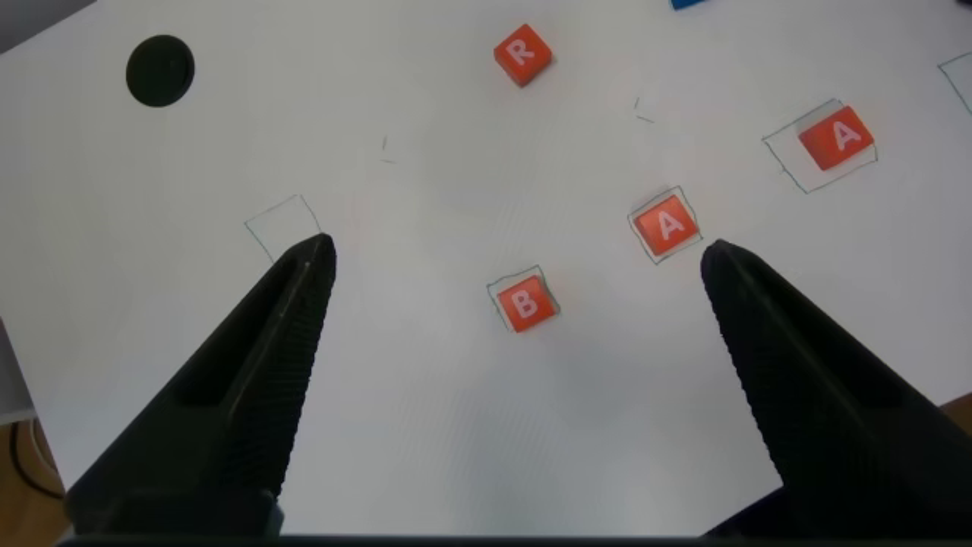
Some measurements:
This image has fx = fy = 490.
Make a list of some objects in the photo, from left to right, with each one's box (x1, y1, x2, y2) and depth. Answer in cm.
1. dark green round disc: [126, 35, 194, 108], 38.6 cm
2. red letter cube: [494, 24, 553, 87], 34.0 cm
3. red letter cube: [498, 275, 557, 333], 33.1 cm
4. red letter cube: [635, 194, 699, 257], 32.4 cm
5. red letter cube: [799, 106, 873, 170], 32.6 cm

